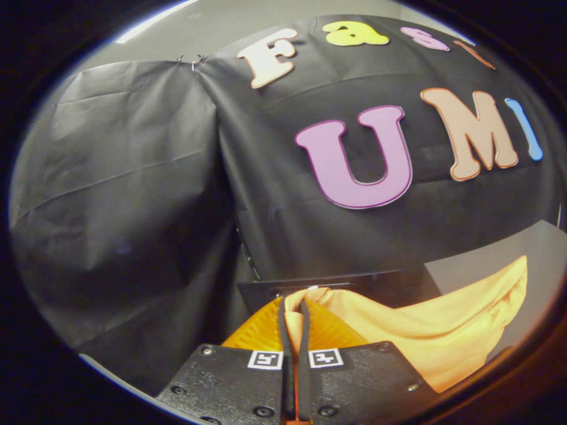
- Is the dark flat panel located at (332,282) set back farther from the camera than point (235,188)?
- No.
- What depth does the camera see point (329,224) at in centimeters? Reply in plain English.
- The camera depth at point (329,224) is 57.4cm.
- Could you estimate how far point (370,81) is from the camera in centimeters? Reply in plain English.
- Judging by eye, point (370,81) is 38.9cm from the camera.
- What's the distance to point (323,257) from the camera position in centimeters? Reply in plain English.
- Along the camera's viewing axis, point (323,257) is 59.9cm out.
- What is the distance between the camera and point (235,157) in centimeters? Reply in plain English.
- From the viewpoint of this photo, point (235,157) is 62.2cm away.
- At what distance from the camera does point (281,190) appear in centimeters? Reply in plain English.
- Point (281,190) is at a depth of 61.7cm.
